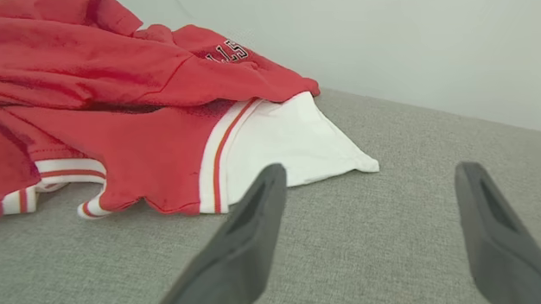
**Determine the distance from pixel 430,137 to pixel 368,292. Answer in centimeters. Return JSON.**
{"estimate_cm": 19.8}

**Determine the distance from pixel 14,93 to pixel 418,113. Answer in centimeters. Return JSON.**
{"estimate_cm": 34.5}

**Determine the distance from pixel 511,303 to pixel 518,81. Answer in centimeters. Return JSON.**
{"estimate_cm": 59.4}

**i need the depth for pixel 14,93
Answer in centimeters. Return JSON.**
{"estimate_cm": 31.5}

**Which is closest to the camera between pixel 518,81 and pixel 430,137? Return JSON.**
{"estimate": "pixel 430,137"}

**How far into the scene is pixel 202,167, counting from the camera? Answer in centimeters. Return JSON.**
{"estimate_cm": 30.9}

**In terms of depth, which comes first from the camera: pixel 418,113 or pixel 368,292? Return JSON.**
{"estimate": "pixel 368,292"}

